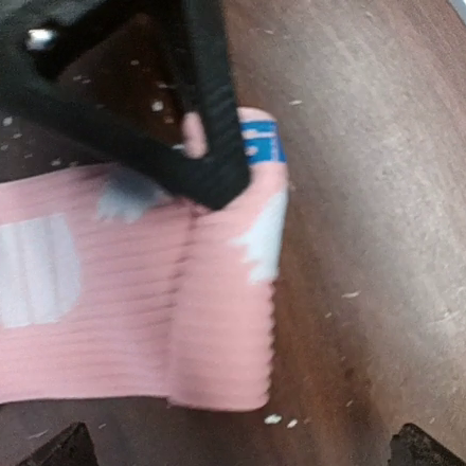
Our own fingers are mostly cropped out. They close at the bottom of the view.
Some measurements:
Input: Please estimate the fingertips' distance from the sock at pixel 75,283. Roughly is fine. Spell it out.
Output: Three inches
